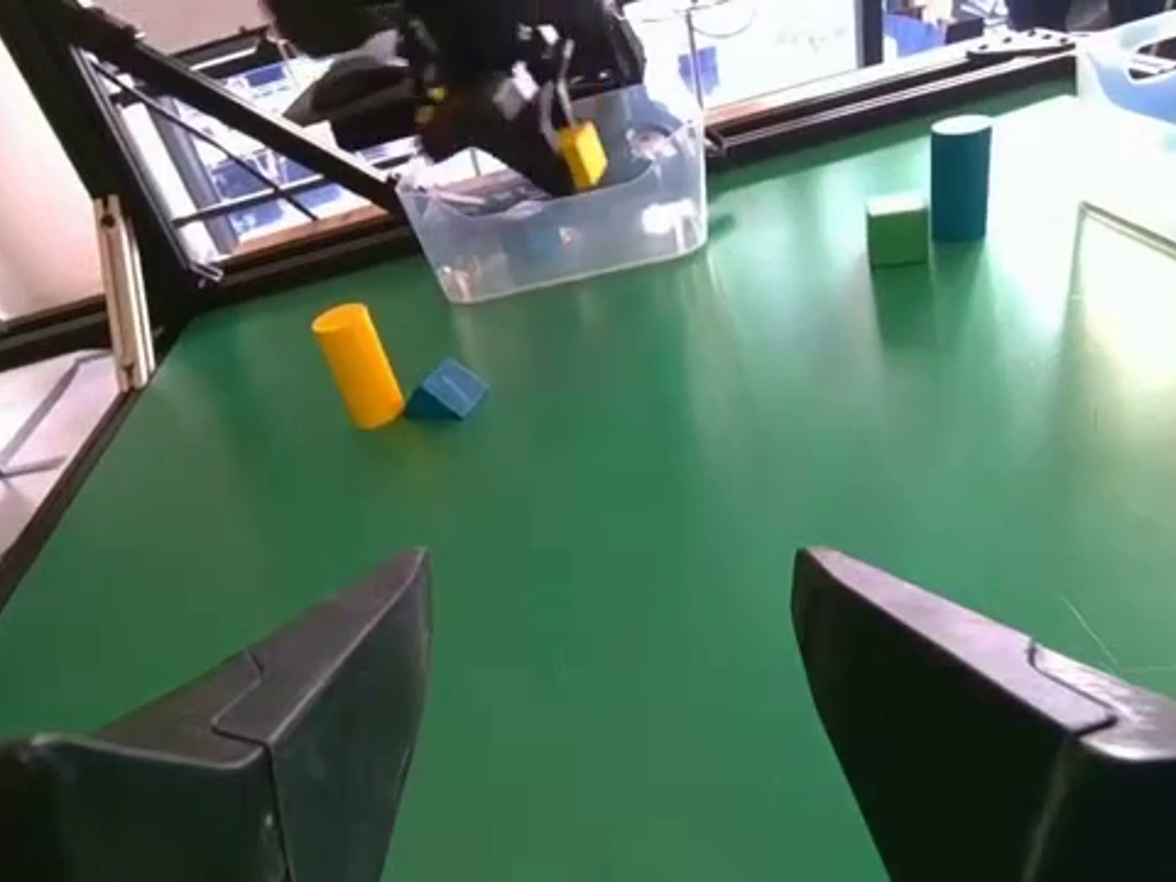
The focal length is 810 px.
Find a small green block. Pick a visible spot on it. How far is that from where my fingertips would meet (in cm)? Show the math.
Where the fingertips would meet: pixel (627, 582), depth ≈ 10.9 cm
Small green block: pixel (900, 211), depth ≈ 43.8 cm
Ahead = object depth − fingertip depth = 43.8 − 10.9 = 32.9 cm
Right of the fingertips ≈ 18.1 cm
Down from the fingertips ≈ -14.6 cm
Distance = √(ahead² + right² + down²) = √(32.9² + 18.1² + (-14.6)²) = 40.3 cm
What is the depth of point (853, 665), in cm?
8.9
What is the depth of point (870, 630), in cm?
8.5
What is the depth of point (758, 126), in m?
0.663
